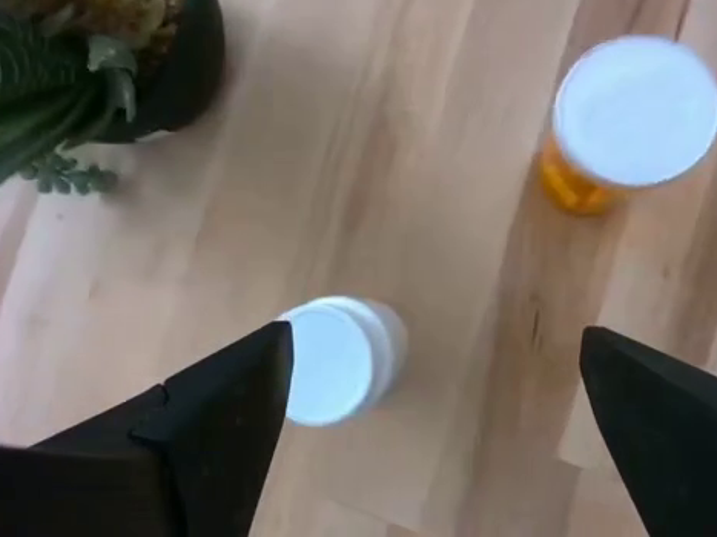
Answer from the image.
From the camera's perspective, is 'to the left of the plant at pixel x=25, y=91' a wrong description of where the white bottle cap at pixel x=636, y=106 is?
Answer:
yes
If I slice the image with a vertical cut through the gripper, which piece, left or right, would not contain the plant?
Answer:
right
